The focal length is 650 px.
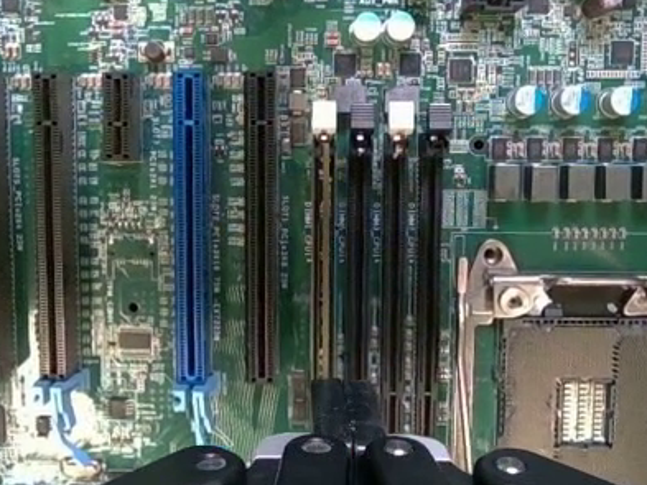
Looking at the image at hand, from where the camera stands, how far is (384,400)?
0.20 meters

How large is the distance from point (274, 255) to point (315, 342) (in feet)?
0.10

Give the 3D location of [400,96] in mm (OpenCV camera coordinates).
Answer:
(22, -41, 181)

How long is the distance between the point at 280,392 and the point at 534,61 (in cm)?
12.2

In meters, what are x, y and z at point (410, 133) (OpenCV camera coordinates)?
(0.023, -0.029, 0.172)

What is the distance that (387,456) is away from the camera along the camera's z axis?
113 mm

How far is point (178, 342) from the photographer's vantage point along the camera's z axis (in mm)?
188

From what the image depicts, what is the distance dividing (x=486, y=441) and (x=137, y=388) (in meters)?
0.11

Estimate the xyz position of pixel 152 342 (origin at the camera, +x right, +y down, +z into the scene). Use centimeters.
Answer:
(-5.2, 3.0, 19.5)

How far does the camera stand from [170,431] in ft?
0.65

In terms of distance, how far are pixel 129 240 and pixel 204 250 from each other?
0.082 ft

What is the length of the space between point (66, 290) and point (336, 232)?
3.18 inches

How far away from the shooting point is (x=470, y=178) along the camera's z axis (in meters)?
0.19

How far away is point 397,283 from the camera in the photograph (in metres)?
0.19

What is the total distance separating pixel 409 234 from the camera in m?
0.19

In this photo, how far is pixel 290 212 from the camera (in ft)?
0.62

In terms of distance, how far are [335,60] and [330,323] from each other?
0.08 m

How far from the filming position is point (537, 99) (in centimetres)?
18.2
